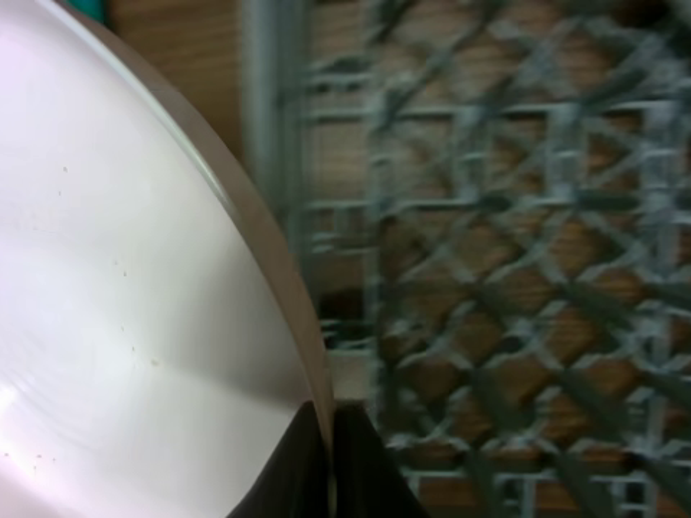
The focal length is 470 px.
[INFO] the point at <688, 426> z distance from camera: 289 millimetres
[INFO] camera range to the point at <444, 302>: 291 millimetres
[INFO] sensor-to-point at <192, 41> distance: 282 millimetres
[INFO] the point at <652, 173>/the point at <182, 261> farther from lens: the point at <652, 173>
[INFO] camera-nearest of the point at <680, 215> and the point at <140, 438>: the point at <140, 438>
